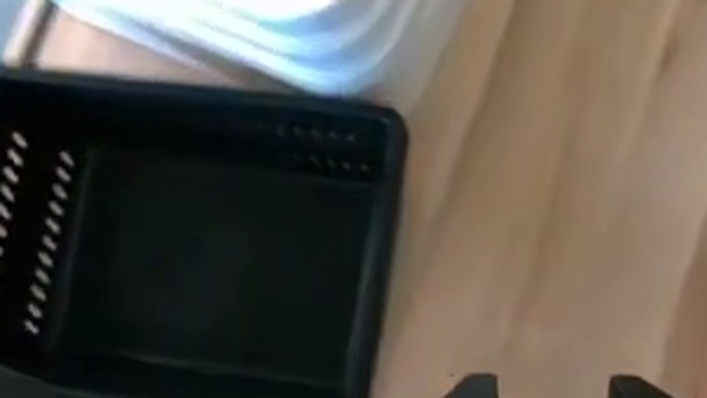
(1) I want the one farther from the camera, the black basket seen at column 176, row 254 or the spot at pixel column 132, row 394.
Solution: the black basket seen at column 176, row 254
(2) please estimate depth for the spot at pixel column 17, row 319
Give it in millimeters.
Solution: 322 millimeters
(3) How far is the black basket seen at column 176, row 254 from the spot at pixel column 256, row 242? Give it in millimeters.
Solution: 35 millimeters
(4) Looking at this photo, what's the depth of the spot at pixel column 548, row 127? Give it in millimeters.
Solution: 365 millimeters
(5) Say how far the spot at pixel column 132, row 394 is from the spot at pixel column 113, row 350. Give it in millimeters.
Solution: 43 millimeters
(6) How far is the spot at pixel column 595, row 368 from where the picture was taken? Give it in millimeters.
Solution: 332 millimeters
